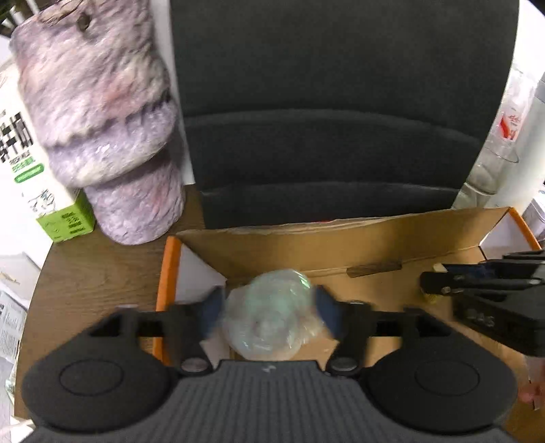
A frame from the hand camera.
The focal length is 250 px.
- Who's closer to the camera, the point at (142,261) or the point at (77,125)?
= point at (77,125)
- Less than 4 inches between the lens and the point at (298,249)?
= no
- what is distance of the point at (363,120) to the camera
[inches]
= 6.7
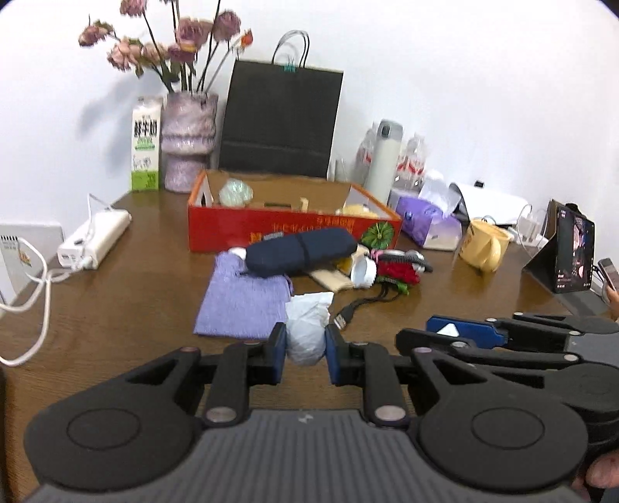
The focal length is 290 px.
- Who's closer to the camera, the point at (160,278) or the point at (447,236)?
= point at (160,278)
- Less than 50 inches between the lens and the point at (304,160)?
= yes
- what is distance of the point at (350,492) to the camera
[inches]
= 1.5
